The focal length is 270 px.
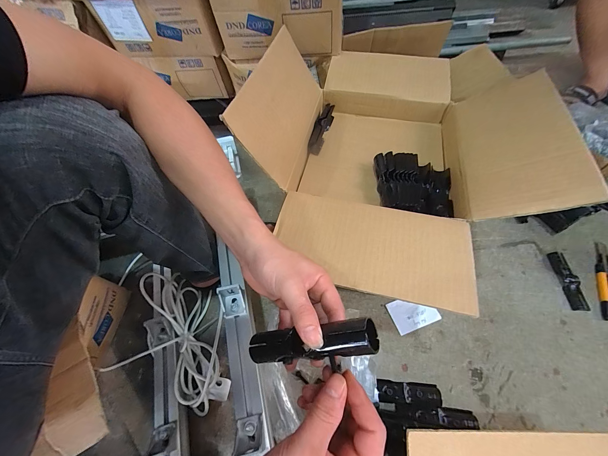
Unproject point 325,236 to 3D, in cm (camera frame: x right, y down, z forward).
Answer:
(2.9, 1.1, 36.6)

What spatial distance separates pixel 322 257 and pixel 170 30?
653mm

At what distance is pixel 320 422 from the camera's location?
20.2 cm

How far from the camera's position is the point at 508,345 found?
0.535 metres

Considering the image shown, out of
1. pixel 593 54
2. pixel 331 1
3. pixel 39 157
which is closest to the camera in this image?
pixel 39 157

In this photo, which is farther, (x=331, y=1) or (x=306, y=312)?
(x=331, y=1)

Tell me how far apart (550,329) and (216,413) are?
679 millimetres

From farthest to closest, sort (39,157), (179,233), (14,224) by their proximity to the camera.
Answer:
1. (179,233)
2. (14,224)
3. (39,157)

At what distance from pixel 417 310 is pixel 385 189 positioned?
281 millimetres

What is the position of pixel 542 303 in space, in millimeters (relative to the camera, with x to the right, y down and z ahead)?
(510, 161, 570)

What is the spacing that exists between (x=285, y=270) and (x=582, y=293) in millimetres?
694

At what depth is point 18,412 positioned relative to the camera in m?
0.304

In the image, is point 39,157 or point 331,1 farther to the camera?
point 331,1

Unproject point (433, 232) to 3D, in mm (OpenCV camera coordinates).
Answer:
(177, 6, 364)

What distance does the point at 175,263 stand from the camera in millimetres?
434

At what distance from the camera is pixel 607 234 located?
0.645 metres

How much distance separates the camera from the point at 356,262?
1.124 ft

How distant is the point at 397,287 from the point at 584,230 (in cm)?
66.9

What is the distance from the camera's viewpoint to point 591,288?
573mm

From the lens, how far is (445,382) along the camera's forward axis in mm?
502

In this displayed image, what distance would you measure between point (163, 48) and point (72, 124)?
1.880 ft

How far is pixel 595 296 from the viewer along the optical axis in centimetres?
56.5

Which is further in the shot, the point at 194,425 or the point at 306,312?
the point at 194,425
